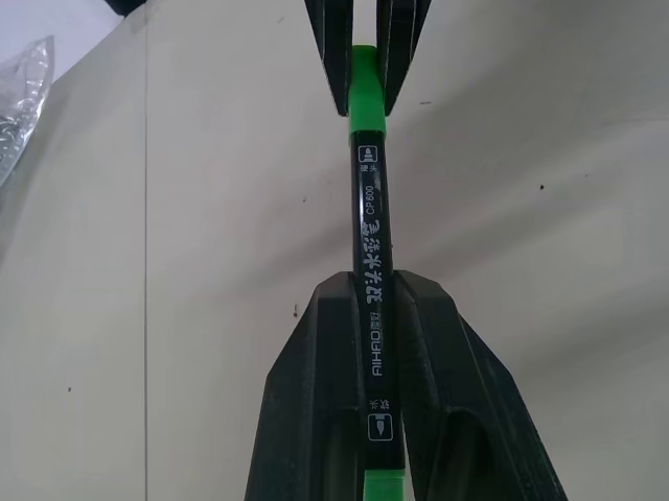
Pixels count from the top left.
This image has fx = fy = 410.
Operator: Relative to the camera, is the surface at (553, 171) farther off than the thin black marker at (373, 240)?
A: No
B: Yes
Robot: B
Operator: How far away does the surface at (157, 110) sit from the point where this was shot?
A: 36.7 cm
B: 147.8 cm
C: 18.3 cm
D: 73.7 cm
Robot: A
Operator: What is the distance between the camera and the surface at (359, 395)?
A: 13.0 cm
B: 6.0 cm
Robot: B
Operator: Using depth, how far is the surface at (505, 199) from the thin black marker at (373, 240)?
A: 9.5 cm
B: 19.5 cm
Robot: A
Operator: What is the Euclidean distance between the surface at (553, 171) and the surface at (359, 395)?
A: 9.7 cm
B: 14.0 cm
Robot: B
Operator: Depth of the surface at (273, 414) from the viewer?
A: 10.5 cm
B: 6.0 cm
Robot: B
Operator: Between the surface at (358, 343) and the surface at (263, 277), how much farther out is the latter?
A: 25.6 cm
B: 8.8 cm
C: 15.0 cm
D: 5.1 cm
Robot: C
